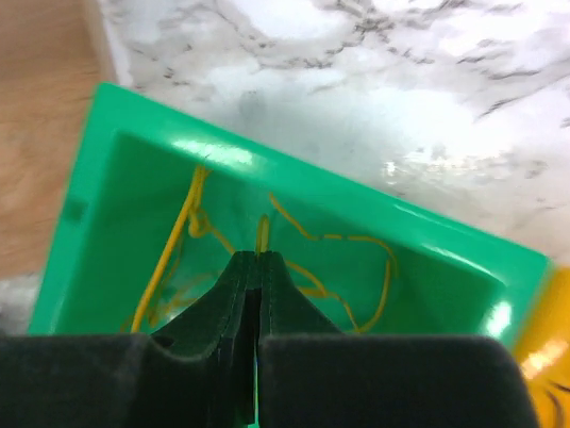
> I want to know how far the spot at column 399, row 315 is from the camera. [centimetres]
16.8 cm.
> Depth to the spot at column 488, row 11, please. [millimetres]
163 mm.
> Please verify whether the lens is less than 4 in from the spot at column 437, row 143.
No.
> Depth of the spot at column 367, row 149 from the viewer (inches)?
6.9 in.
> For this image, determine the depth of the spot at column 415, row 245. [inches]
3.9 in.
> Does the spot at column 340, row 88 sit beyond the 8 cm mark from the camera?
Yes.
